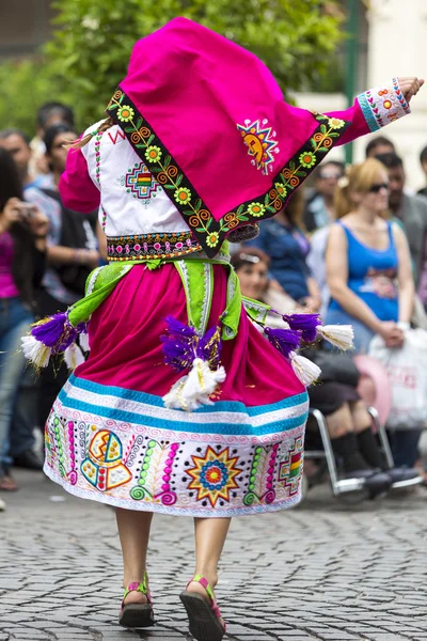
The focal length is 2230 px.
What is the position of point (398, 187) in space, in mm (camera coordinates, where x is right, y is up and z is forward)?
(1282, 920, 15412)

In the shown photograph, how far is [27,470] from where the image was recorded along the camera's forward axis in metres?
14.7

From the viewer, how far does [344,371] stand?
42.0ft

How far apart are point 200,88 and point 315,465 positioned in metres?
6.19

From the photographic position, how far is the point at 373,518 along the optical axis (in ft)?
38.7

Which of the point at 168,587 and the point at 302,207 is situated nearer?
the point at 168,587

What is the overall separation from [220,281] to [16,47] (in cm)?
6298

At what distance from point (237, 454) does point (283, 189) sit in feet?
2.82

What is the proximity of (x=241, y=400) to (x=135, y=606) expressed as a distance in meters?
0.76

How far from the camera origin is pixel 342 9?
5038cm

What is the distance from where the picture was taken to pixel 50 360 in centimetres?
803

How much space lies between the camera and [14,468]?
14.7 metres

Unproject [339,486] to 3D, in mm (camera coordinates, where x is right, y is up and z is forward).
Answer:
(694, -911, 12224)

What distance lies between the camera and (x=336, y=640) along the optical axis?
6.97 meters

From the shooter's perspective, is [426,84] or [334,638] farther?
[426,84]

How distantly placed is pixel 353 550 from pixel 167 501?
3.28m

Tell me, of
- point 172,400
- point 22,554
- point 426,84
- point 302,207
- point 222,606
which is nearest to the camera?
point 172,400

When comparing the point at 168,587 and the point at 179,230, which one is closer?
the point at 179,230

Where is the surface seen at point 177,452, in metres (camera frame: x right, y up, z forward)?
(-0.11, -0.40, 6.80)

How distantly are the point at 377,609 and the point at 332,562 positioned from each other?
1.61 meters

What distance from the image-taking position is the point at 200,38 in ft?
23.4

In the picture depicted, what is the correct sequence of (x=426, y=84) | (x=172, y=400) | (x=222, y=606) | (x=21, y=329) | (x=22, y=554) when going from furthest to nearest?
(x=426, y=84)
(x=21, y=329)
(x=22, y=554)
(x=222, y=606)
(x=172, y=400)

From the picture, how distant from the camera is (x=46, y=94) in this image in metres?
54.1
